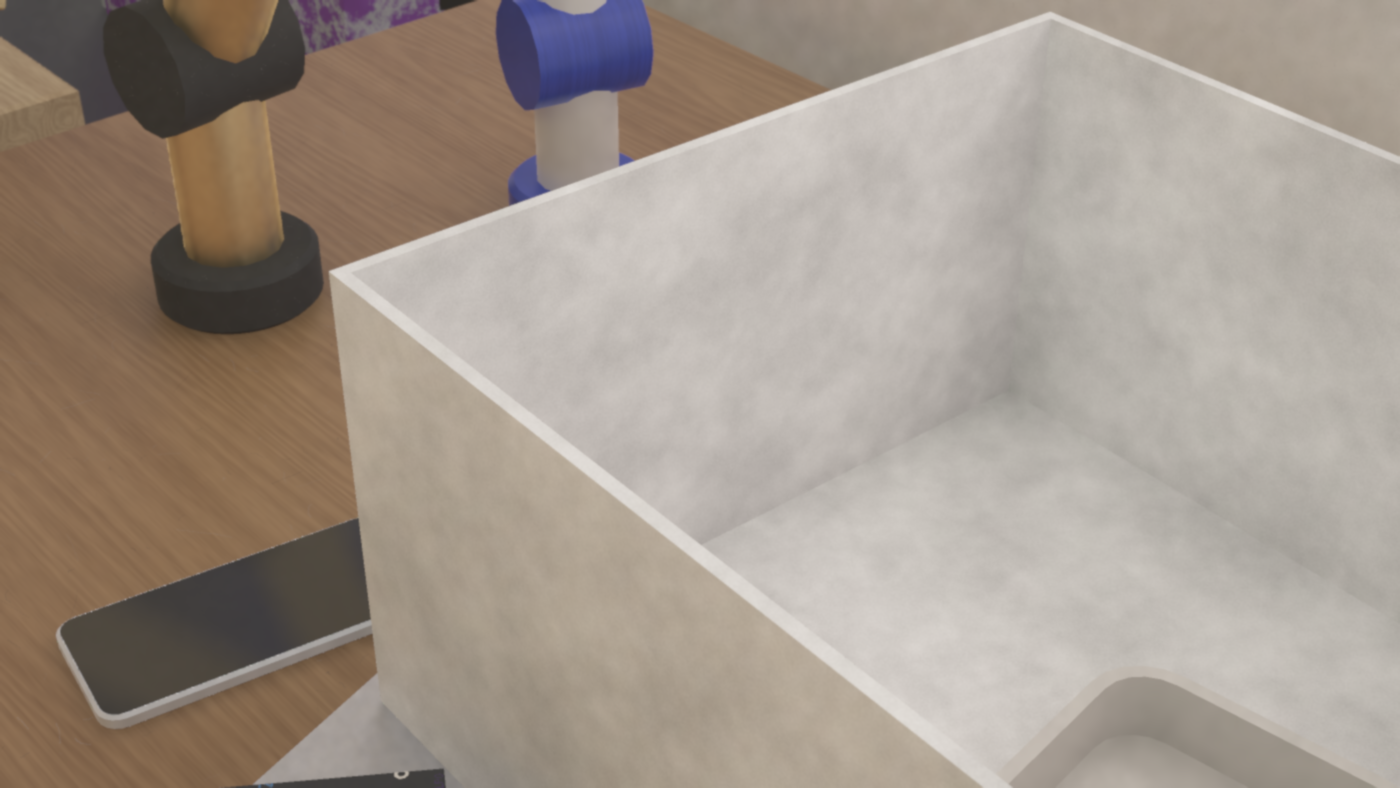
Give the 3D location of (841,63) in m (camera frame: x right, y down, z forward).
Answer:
(0.106, -0.247, 1.426)

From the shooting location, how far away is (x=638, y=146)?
1.30 m

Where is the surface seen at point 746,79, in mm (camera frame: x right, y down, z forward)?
(34, -228, 1387)

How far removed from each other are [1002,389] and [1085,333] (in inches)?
2.90

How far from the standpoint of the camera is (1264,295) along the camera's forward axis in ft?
2.89

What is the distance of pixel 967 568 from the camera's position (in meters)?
0.92

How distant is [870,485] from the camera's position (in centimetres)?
97.4

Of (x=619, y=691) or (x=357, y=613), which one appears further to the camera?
(x=357, y=613)

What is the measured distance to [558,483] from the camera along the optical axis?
634 mm

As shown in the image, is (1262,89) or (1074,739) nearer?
(1074,739)

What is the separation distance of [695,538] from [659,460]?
61 mm

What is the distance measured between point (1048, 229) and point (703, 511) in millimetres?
232

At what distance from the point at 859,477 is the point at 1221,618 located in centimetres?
19.4

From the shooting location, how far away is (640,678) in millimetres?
638

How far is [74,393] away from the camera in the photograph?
1047mm

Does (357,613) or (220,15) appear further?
(220,15)

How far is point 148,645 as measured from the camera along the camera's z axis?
0.86m
